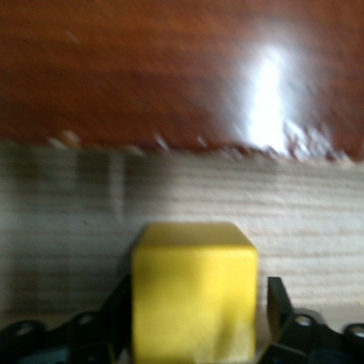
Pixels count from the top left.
the yellow block at 195,292 fingertip range: 4.7 cm
